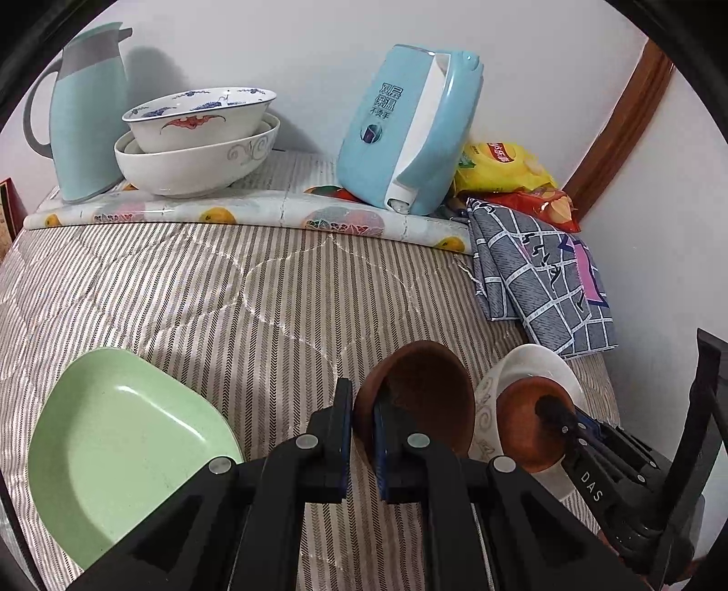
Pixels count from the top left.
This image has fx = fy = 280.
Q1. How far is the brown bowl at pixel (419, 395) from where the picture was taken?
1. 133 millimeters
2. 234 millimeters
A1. 1

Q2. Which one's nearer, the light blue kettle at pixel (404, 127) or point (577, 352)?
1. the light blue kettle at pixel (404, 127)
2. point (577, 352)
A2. 1

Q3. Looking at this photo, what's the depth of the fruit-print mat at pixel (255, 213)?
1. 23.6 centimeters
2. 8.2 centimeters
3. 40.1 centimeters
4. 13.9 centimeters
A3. 1

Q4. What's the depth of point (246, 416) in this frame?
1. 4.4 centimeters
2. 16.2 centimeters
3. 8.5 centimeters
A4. 2

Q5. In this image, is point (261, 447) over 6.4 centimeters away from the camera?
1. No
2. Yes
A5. 2

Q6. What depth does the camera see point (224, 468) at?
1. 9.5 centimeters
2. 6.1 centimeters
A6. 2

